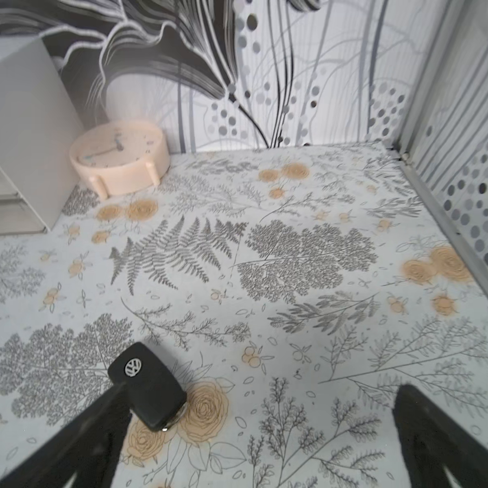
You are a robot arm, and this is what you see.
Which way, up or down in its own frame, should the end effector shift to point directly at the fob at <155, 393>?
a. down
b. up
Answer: a
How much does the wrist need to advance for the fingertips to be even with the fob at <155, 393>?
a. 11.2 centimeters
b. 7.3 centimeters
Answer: b
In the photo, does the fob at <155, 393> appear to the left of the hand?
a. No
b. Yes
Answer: b
